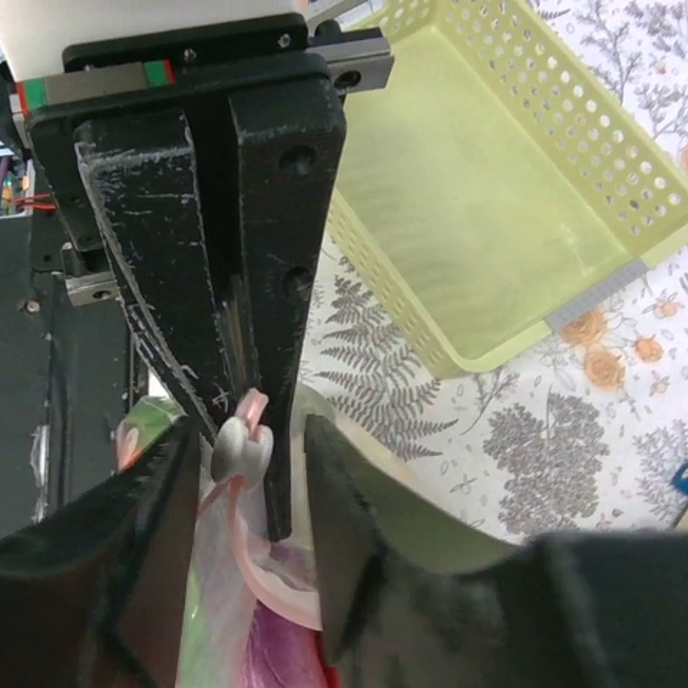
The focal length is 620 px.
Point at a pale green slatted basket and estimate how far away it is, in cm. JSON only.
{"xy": [516, 201], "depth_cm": 50.6}
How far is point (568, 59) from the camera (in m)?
0.44
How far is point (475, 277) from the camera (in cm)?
49.1
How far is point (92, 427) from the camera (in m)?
0.47
